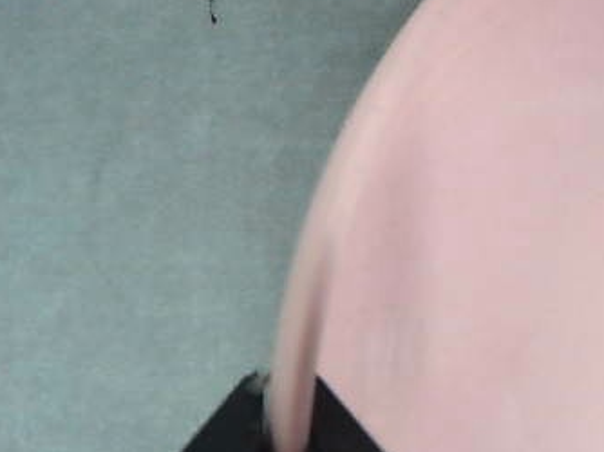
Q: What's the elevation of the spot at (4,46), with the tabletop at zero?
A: 0 cm
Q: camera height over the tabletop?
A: 39 cm
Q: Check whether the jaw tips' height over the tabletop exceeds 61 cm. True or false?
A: false
